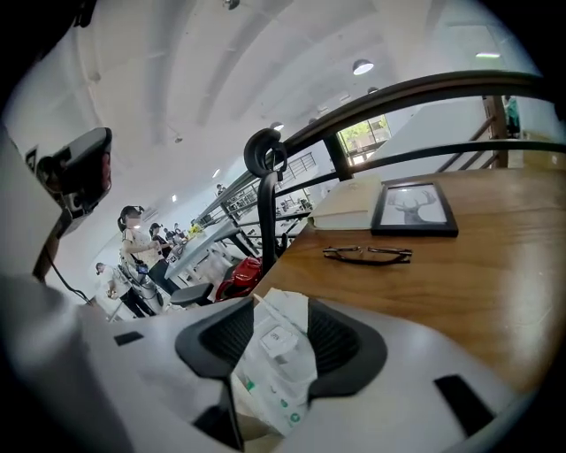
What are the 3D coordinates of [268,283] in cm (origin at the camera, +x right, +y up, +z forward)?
(-3.1, -11.2, 26.9)

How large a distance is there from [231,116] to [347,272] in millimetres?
5492

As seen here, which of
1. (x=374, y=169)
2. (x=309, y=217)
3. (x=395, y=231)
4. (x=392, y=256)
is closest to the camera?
(x=392, y=256)

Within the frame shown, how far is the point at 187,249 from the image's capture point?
1.250m

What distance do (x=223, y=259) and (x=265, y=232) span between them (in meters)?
2.675

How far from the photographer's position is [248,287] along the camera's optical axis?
2.425 feet

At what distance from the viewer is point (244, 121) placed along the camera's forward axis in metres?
4.074

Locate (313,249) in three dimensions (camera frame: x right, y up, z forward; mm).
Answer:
(67, -41, 289)

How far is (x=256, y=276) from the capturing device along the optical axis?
73.6cm

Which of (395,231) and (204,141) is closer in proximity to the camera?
(395,231)

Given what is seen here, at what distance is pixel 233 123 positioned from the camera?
153.83 inches

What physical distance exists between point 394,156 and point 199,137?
17.166ft

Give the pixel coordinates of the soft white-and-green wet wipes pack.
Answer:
(286, 389)

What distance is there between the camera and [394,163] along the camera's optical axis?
367 millimetres

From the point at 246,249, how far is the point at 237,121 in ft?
17.162

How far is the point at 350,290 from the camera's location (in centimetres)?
16.8

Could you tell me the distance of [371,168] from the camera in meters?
0.433

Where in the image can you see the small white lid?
(281, 341)

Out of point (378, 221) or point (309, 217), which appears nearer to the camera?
point (378, 221)
